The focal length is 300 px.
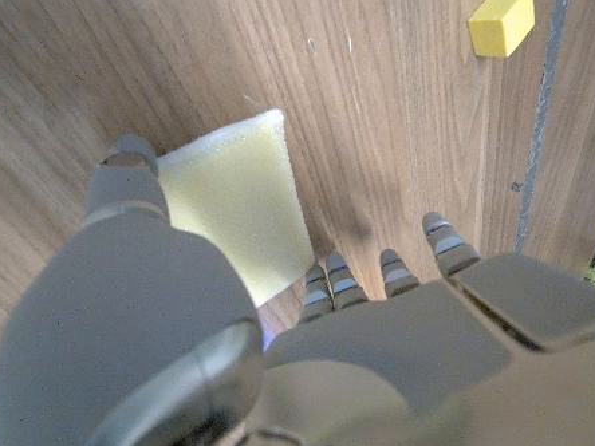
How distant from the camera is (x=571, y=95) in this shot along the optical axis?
0.290 metres

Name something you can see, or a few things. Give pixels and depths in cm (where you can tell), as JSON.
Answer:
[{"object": "small yellow cube", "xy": [501, 20], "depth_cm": 17.8}, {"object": "sponge", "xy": [232, 206]}]

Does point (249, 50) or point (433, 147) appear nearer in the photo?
point (249, 50)

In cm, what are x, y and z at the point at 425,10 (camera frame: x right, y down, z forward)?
(7.7, -11.8, 17.9)

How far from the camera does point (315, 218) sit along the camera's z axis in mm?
209

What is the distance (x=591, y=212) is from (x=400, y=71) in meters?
0.482

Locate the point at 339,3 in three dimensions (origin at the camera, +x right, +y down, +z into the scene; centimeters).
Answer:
(2.2, -10.5, 15.5)

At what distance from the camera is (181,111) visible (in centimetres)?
14.4

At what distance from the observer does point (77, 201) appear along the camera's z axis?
5.49 inches

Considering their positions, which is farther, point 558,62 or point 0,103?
point 558,62

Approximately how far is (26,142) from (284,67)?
11.7cm

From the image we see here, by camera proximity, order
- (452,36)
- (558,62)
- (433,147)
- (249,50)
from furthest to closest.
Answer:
(558,62) → (433,147) → (452,36) → (249,50)

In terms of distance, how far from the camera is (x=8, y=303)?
0.476 ft

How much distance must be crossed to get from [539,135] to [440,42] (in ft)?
0.600

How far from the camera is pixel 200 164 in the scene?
0.443 ft

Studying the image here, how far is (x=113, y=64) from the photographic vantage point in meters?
0.125

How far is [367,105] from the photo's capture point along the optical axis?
0.188 metres

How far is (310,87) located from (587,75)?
0.307 m
